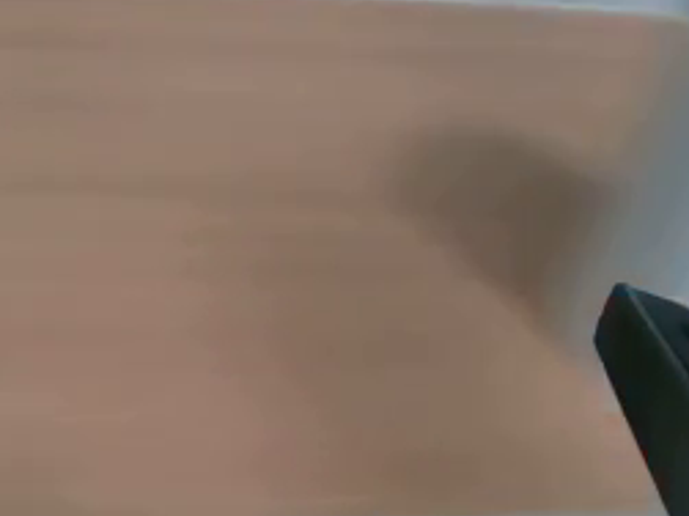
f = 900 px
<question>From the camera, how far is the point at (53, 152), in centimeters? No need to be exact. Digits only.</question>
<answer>62</answer>
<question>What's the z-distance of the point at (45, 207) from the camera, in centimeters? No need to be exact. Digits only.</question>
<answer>56</answer>
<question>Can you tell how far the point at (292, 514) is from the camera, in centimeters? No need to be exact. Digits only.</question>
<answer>42</answer>
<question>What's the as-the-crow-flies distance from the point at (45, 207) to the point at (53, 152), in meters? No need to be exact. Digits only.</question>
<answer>0.07</answer>
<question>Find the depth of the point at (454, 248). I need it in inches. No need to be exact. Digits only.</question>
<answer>24</answer>
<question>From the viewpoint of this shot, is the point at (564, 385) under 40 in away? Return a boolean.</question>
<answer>true</answer>
